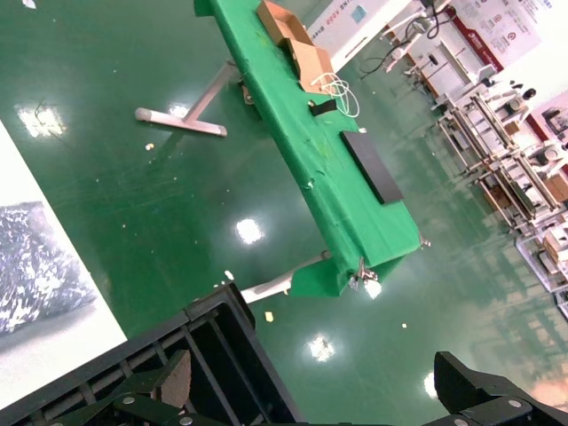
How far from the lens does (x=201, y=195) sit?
1.699 meters

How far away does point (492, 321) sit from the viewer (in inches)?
147.37

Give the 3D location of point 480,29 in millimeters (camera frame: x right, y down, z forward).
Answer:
(4180, -3984, 7383)

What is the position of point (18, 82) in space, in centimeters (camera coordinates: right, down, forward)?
(-105.7, -52.2, 135.7)

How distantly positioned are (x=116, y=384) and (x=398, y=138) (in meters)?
5.071

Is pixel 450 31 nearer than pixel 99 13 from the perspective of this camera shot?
No

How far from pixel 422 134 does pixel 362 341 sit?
16.056 ft

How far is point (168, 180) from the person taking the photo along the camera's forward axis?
1.609 meters

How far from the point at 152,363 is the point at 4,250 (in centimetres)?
24.7

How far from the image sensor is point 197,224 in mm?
1600

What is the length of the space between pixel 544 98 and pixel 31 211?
9022 millimetres

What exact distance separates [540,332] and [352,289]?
4.189 metres

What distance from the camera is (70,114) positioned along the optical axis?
4.727 ft

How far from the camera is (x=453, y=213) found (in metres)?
4.849

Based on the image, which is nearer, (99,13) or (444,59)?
(99,13)

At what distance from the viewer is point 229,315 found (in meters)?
0.443

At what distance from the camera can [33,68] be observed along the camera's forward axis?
4.698 ft

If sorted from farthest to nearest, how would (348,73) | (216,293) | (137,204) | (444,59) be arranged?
(444,59)
(348,73)
(137,204)
(216,293)

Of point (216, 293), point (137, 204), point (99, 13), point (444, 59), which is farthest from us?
point (444, 59)

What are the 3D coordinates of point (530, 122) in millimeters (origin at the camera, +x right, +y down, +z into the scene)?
(5221, -1972, 7347)

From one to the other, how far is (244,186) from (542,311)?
5763 millimetres

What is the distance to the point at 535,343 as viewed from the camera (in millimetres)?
4406

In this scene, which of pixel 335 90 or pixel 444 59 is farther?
pixel 444 59
